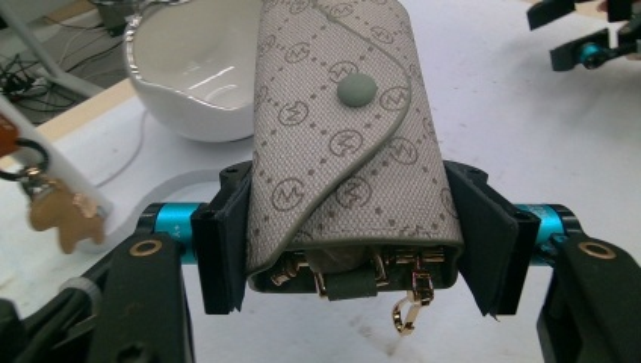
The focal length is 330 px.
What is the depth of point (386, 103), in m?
0.090
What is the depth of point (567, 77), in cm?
33.9
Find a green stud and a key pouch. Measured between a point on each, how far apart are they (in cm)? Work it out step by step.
Green stud: pixel (357, 89), depth ≈ 8.9 cm
Key pouch: pixel (354, 223), depth ≈ 8.0 cm
Offset in the image plane ≈ 3.5 cm
Depth offset = 8.9 − 8.0 = 0.9 cm
Distance = √(offset in the image plane² + depth offset²) = √(3.5² + 0.9²) = 3.6 cm
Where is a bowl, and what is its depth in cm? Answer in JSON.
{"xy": [189, 38], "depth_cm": 28.9}
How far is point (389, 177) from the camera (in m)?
0.085
